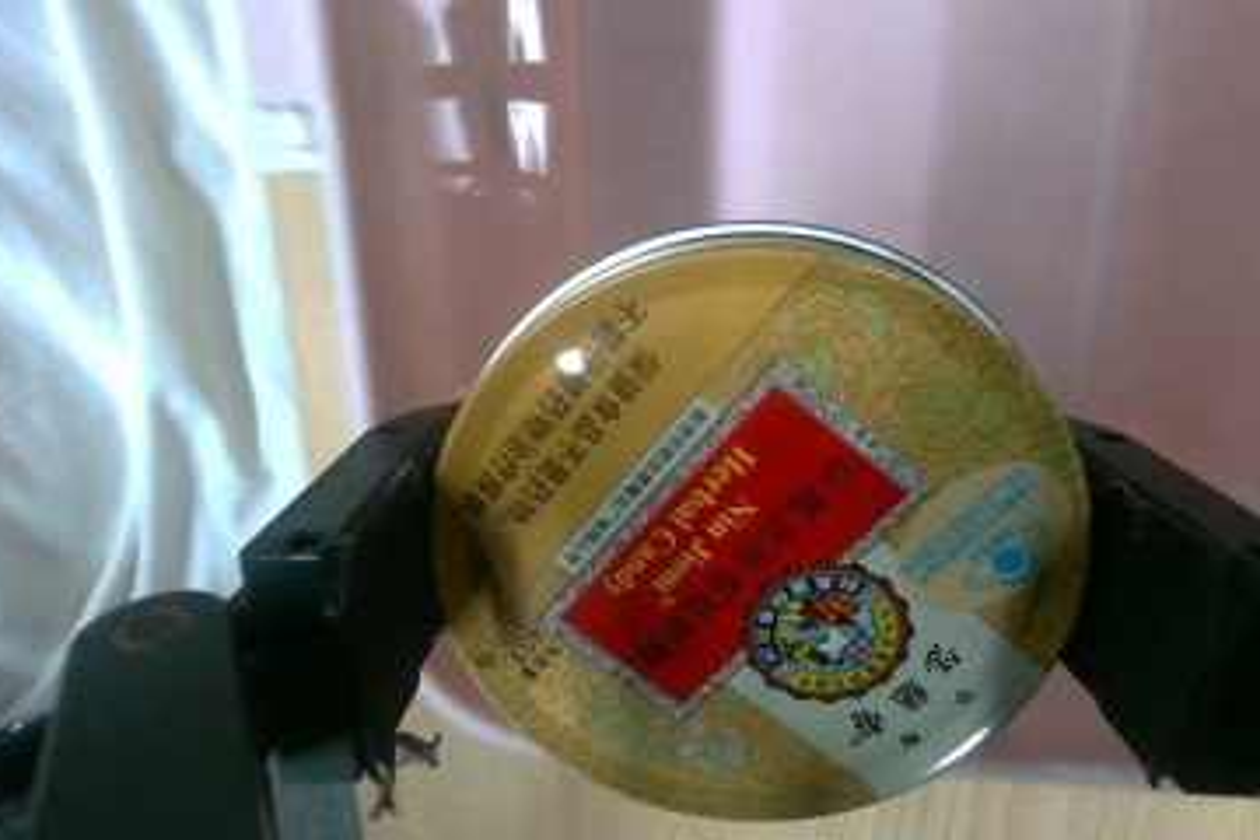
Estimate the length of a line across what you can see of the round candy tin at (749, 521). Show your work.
Actual span ≈ 6.9 cm
Edges: (439, 521), (1086, 521)
Apparent span = 1086 - 439 = 647 px
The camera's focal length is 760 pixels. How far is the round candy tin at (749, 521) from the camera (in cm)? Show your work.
Distance = focal length * actual span / apparent span = 760 * 6.9 / 647 = 8.1 cm
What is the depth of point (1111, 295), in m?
0.204
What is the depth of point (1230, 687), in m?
0.067
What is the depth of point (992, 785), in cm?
25.5
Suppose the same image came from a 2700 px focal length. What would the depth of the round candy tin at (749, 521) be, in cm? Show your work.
Distance = focal length * actual span / apparent span = 2700 * 6.9 / 647 = 28.8 cm
